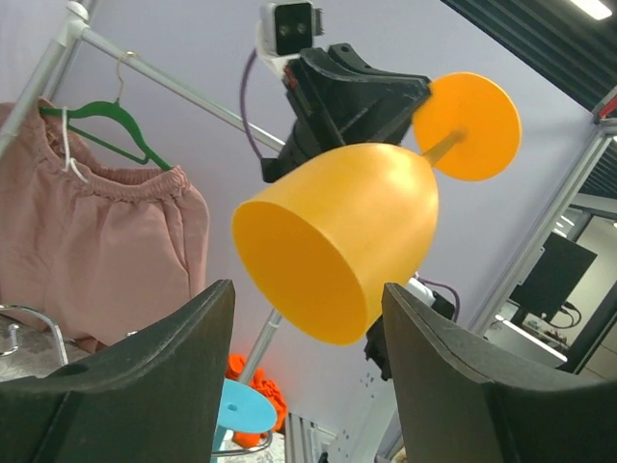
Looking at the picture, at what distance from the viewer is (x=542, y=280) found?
1.077 m

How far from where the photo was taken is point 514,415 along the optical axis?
0.170 ft

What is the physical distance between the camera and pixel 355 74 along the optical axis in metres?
0.326

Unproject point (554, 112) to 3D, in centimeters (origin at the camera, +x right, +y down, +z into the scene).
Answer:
(55.4, -26.8, 91.7)

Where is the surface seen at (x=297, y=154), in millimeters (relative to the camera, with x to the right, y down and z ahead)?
(-10, -73, 395)

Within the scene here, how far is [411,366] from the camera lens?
0.106 meters

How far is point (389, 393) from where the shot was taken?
1.860 ft

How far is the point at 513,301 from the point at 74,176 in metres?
1.047

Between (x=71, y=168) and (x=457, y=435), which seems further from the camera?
(x=71, y=168)

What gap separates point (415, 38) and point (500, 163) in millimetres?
666

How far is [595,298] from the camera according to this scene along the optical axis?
5.201m

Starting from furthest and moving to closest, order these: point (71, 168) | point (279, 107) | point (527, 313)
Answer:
1. point (527, 313)
2. point (279, 107)
3. point (71, 168)

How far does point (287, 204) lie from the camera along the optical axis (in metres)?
0.178

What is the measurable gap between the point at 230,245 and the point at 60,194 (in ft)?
1.073

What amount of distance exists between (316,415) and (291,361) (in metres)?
0.160

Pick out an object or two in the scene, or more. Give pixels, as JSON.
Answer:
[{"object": "glass", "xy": [348, 241]}]

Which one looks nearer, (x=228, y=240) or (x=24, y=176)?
(x=24, y=176)

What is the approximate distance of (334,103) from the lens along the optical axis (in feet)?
1.094
